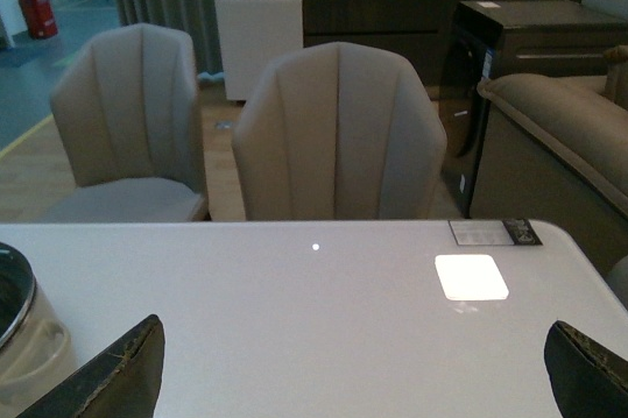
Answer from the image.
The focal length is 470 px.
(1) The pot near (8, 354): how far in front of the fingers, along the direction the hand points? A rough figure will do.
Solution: 0.20 metres
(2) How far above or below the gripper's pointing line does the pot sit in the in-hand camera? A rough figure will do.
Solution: Down 0.20 metres
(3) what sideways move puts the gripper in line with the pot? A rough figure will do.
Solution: Left 0.26 metres
